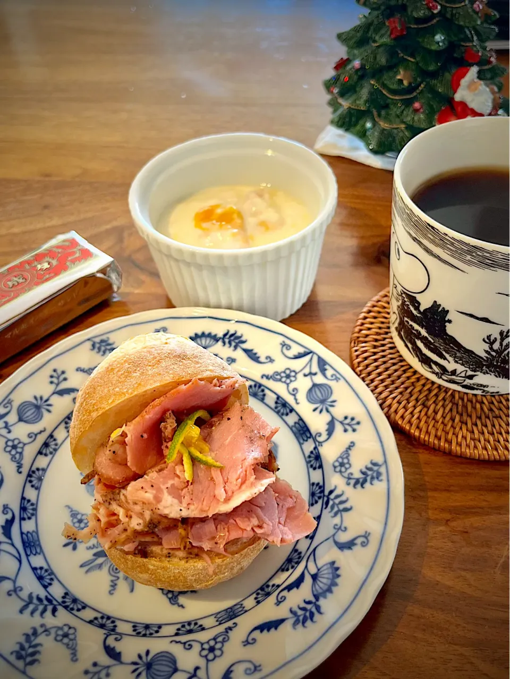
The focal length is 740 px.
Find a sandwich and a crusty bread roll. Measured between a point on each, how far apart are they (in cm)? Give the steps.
Sandwich: pixel (178, 467), depth ≈ 26.0 cm
Crusty bread roll: pixel (122, 406), depth ≈ 26.7 cm
Offset across the image ≈ 3.0 cm
Depth offset = 26.7 - 26.0 = 0.7 cm
Distance = √(offset across the image² + depth offset²) = √(3.0² + 0.7²) = 3.1 cm
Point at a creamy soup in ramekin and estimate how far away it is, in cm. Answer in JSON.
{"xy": [234, 217], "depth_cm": 35.7}
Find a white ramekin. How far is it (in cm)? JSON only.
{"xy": [243, 268], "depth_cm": 32.6}
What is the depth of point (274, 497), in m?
0.268
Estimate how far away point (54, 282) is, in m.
0.341
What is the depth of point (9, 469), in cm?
29.7
